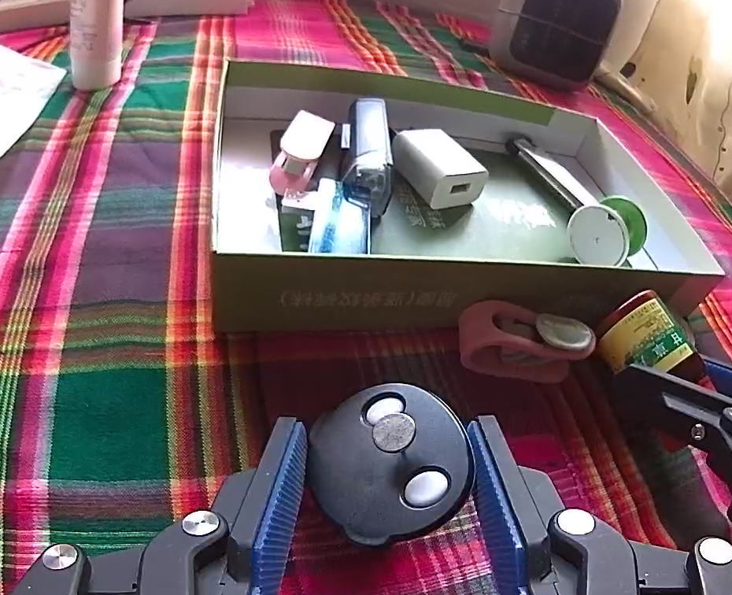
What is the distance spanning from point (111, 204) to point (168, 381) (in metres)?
0.09

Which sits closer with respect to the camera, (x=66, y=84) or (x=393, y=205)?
(x=393, y=205)

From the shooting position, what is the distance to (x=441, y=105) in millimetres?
264

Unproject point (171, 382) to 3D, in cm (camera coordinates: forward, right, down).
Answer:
(14.0, -6.0, 2.6)

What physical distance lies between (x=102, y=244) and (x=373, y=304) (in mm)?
109

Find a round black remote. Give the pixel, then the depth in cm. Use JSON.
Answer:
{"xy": [393, 467], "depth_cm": 10.9}

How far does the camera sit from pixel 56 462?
0.11m

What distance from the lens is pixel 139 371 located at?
5.49 inches

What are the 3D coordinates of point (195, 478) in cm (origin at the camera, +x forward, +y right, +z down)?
(12.3, -4.8, 5.0)

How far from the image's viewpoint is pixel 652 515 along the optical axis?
0.467 feet

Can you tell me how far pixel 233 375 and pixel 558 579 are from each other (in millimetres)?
112

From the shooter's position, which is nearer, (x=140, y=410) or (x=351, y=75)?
(x=140, y=410)

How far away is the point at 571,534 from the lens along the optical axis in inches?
2.80

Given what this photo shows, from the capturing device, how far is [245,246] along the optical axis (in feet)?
0.60

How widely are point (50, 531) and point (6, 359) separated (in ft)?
0.20

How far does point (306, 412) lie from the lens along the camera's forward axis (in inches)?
5.72

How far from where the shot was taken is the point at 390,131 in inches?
10.51

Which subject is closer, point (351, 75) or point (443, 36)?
point (351, 75)
